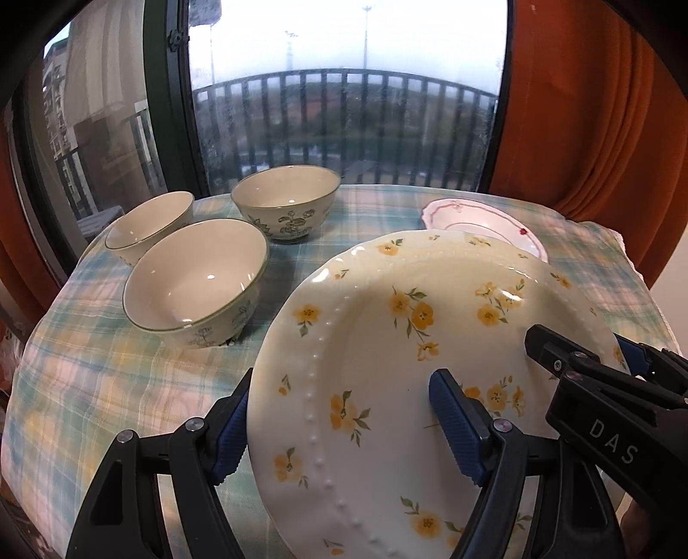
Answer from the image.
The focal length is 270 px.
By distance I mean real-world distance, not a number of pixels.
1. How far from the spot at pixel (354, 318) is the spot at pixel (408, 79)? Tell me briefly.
Somewhere around 0.553 metres.
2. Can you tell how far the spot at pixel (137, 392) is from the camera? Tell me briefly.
0.178 metres or so.
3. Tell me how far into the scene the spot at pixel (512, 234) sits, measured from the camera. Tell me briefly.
0.311 metres, roughly.
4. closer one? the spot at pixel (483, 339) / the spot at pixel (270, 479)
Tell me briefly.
Looks like the spot at pixel (270, 479).
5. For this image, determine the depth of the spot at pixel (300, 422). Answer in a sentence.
It's 0.080 metres away.
